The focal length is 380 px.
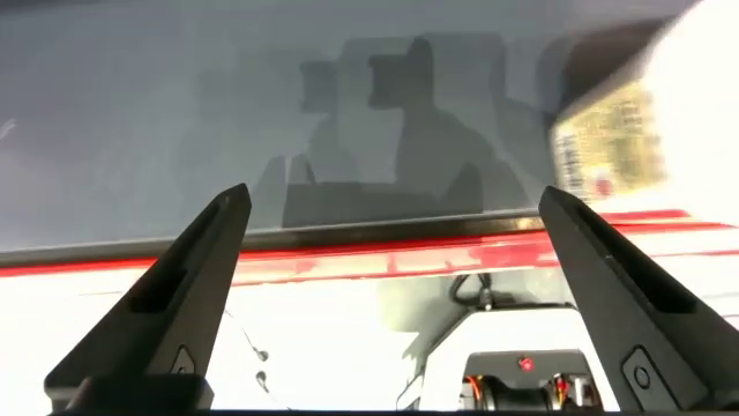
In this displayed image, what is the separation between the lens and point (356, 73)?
0.587 feet

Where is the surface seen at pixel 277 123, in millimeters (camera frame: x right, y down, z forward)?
(-45, -45, 180)

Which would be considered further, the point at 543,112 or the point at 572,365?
the point at 572,365

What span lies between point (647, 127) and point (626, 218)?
8.2 cm

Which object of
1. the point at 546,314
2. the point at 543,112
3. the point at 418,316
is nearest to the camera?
the point at 543,112

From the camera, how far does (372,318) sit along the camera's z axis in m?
1.10

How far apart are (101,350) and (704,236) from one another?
217mm

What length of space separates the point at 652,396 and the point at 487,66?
146mm

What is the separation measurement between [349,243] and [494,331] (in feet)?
2.56

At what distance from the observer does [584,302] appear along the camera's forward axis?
0.327 feet

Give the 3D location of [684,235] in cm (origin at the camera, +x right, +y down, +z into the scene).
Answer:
(13.7, 0.8, 16.4)

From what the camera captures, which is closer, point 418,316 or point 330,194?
point 330,194

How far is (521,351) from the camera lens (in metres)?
0.86

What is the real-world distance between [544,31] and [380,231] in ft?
0.40

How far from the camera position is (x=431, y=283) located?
1.08 meters

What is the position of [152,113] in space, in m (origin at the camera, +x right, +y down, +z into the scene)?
(-0.109, -0.051, 0.184)

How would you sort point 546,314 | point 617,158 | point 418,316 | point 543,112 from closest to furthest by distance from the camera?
1. point 617,158
2. point 543,112
3. point 546,314
4. point 418,316

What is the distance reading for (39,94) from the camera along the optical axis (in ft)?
0.62

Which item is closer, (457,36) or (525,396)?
(457,36)

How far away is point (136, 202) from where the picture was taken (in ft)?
0.59

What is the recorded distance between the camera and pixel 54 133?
7.40 inches

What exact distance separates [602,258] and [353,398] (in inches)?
45.94

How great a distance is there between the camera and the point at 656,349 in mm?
72
